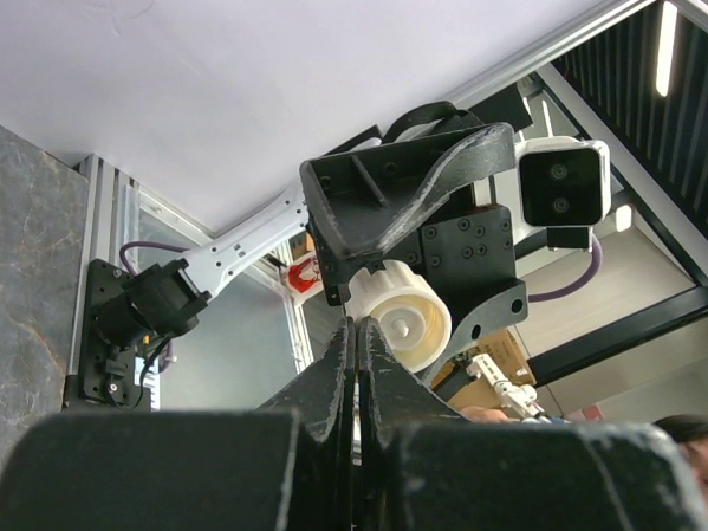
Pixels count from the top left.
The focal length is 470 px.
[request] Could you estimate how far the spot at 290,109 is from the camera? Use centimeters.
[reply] 77 cm
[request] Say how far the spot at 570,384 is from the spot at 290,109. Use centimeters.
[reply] 363 cm
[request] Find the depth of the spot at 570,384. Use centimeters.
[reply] 366 cm
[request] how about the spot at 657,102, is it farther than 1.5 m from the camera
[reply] Yep
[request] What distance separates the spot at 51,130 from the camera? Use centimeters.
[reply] 68 cm
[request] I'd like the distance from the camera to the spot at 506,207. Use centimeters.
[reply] 24 cm
